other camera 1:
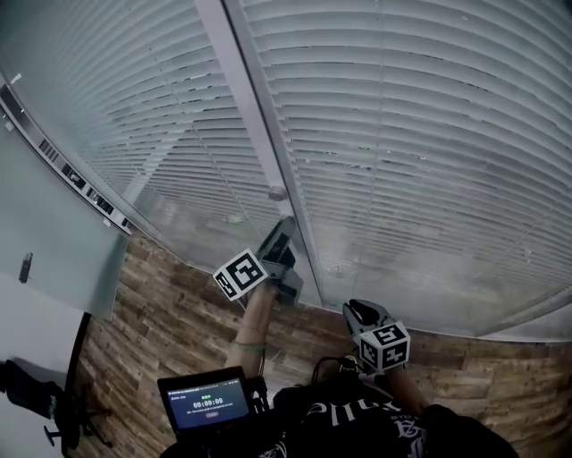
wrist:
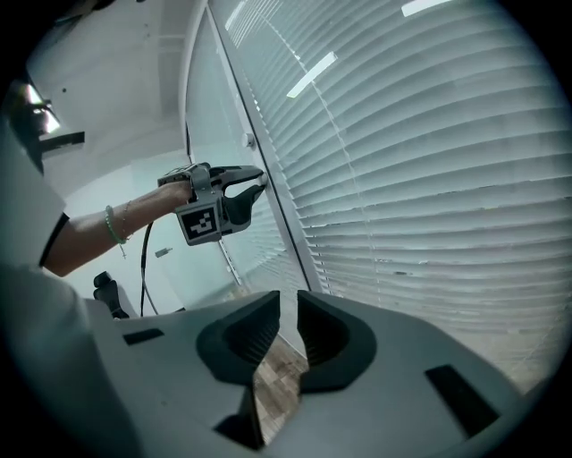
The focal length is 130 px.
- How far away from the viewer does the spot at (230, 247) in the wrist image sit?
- roughly 110.5 centimeters
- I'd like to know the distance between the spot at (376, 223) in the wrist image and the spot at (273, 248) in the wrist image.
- roughly 33.9 centimeters
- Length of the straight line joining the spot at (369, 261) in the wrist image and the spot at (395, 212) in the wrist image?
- roughly 8.6 centimeters
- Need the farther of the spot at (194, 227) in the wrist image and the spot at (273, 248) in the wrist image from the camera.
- the spot at (273, 248) in the wrist image
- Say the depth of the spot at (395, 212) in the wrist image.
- roughly 14.0 centimeters
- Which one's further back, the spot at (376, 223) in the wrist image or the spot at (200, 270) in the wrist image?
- the spot at (200, 270) in the wrist image
